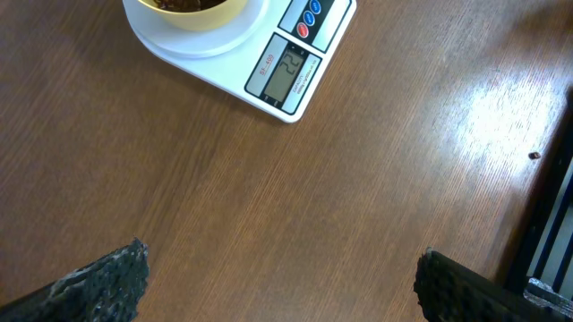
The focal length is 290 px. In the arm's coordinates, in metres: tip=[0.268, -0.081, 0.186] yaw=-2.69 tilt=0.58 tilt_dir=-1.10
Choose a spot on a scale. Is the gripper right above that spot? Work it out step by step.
Scale: at (261, 57)
Going straight down, the gripper lands at: (287, 218)
Offset right in the image: about -0.027 m
Offset up in the image: about 0.158 m
Image right, in the arm's axes = (cos(yaw), sin(yaw)) = (cos(-2.69), sin(-2.69)) = (-0.900, -0.436)
Image up, in the arm's axes = (-sin(yaw), cos(yaw)) = (0.436, -0.900)
Move = offset right * image right + offset up * image up = -0.027 * (-0.900, -0.436) + 0.158 * (0.436, -0.900) = (0.093, -0.130) m
New position = tip + move = (0.268, -0.081) + (0.093, -0.130) = (0.361, -0.211) m
Distance to move = sqrt(0.093^2 + (-0.130)^2) = 0.160 m
Lined up (within 0.02 m)? 0.160 >= 0.02, so no
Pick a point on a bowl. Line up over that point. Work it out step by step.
Bowl: at (208, 19)
Going straight down, the gripper lands at: (287, 218)
Offset right in the image: about -0.068 m
Offset up in the image: about 0.167 m
Image right, in the arm's axes = (cos(yaw), sin(yaw)) = (cos(-2.69), sin(-2.69)) = (-0.900, -0.436)
Image up, in the arm's axes = (-sin(yaw), cos(yaw)) = (0.436, -0.900)
Move = offset right * image right + offset up * image up = -0.068 * (-0.900, -0.436) + 0.167 * (0.436, -0.900) = (0.134, -0.121) m
New position = tip + move = (0.268, -0.081) + (0.134, -0.121) = (0.402, -0.202) m
Distance to move = sqrt(0.134^2 + (-0.121)^2) = 0.181 m
Already lined up (within 0.02 m)? 0.181 >= 0.02, so no
